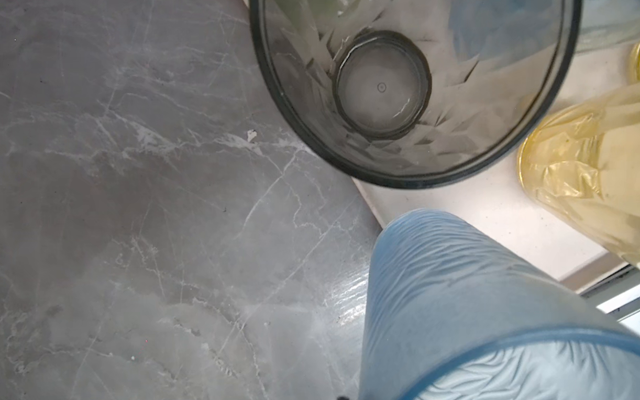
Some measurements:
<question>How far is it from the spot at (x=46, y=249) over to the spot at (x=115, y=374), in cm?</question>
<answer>9.9 cm</answer>
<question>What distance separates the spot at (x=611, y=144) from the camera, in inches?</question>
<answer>4.8 in</answer>
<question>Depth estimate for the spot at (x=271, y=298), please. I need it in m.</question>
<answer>0.259 m</answer>
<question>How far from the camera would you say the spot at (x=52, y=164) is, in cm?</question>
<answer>26.4 cm</answer>
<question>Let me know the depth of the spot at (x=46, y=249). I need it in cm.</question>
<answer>27.5 cm</answer>
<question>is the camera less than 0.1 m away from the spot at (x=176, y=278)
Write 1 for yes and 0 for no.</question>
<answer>0</answer>
